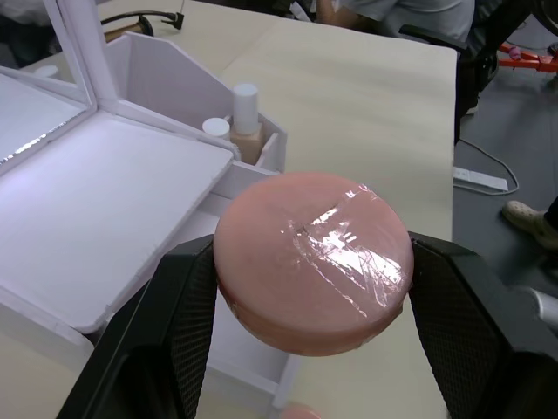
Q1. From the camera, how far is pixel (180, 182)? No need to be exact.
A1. Roughly 24 cm.

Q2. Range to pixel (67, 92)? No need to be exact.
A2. It's roughly 27 cm from the lens.

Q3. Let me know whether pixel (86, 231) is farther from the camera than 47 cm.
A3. no

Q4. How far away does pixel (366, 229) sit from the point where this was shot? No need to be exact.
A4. 10 cm or so.

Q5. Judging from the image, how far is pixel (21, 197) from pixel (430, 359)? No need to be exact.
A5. Roughly 25 cm.

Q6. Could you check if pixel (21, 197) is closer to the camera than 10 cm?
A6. no

